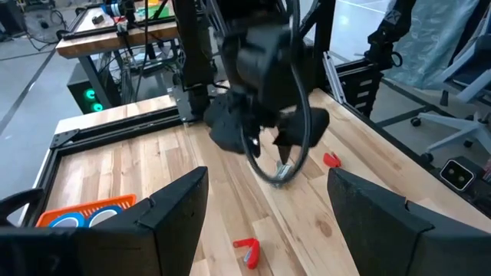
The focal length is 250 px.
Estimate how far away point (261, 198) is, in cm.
47.1
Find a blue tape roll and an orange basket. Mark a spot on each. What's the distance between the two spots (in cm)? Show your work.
Blue tape roll: at (72, 219), depth ~ 40.1 cm
Orange basket: at (103, 203), depth ~ 42.1 cm
Difference across the image ~ 4.5 cm
Depth difference = 42.1 - 40.1 = 2.0 cm
Distance = sqrt(difference across the image**2 + depth difference**2) = sqrt(4.5**2 + 2.0**2) = 4.9 cm
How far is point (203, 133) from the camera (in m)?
0.640
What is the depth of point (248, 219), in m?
0.438
